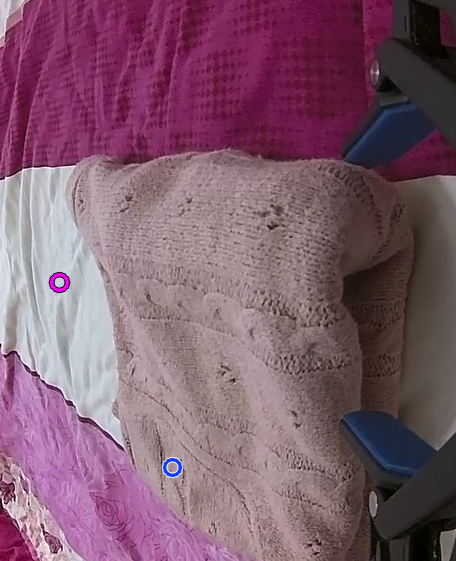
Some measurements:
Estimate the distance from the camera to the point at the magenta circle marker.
48.2 cm
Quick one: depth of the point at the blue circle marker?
29.0 cm
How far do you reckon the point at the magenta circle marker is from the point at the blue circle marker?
26.8 cm
